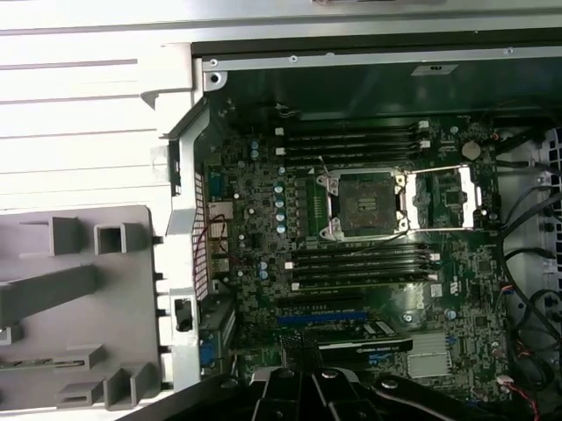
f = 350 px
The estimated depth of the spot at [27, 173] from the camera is 38.0 cm.
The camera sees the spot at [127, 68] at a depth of 38.5 cm.
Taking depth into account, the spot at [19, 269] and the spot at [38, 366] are 10.3 cm apart.
